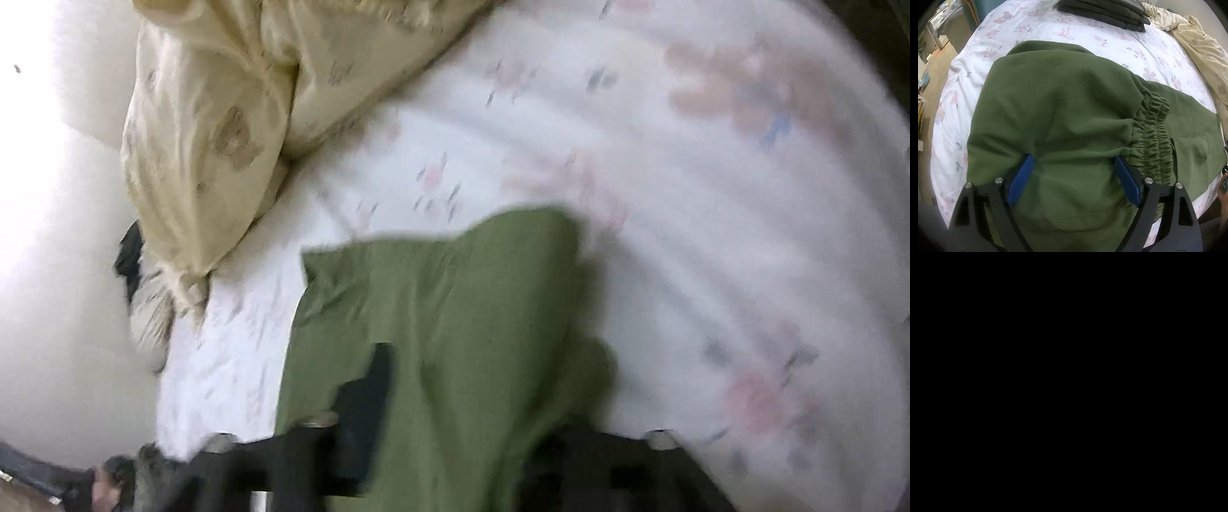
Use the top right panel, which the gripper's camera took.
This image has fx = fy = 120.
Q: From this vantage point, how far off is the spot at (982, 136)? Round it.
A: 9 cm.
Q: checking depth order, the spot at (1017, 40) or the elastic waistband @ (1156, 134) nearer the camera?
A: The elastic waistband @ (1156, 134).
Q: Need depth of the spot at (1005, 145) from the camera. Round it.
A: 10 cm.
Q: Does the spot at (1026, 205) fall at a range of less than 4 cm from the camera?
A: Nope.
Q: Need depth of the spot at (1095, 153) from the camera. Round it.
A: 11 cm.
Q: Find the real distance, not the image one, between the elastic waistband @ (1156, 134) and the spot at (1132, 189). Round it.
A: 9 cm.
